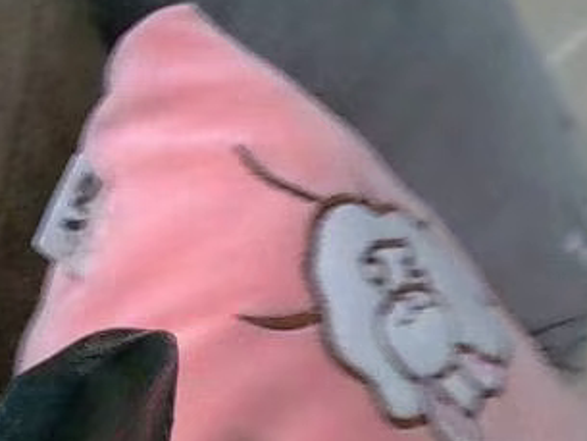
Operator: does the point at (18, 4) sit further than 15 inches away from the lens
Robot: no
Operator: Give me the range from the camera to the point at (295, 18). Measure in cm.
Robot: roughly 26.9 centimeters
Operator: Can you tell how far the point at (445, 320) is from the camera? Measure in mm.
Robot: roughly 203 millimeters
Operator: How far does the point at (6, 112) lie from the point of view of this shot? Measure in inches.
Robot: roughly 9.4 inches
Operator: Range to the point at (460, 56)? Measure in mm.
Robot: roughly 310 millimeters
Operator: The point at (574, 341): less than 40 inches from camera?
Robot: yes
